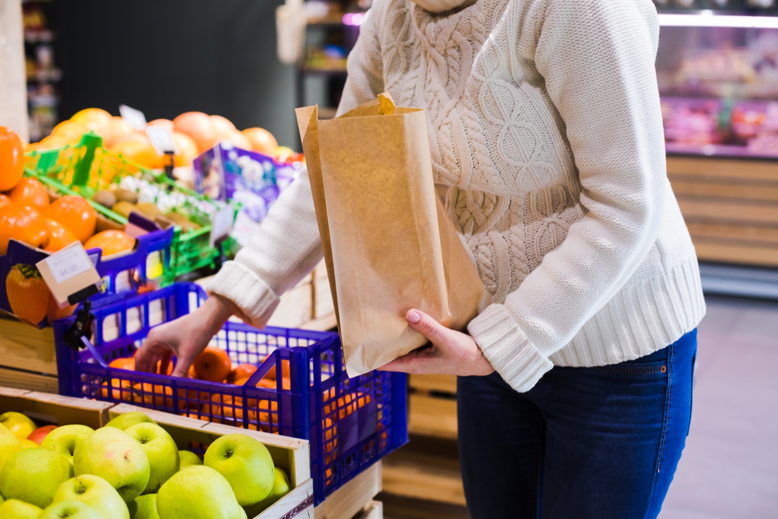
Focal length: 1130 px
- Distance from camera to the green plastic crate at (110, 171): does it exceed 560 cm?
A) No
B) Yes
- A
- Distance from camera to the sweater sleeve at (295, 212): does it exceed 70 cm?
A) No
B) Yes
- B
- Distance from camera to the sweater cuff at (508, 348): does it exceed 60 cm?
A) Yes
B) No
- A
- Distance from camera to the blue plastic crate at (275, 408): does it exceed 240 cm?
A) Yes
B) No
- B
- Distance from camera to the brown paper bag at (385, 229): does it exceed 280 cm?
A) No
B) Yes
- A
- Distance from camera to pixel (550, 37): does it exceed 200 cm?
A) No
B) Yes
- A
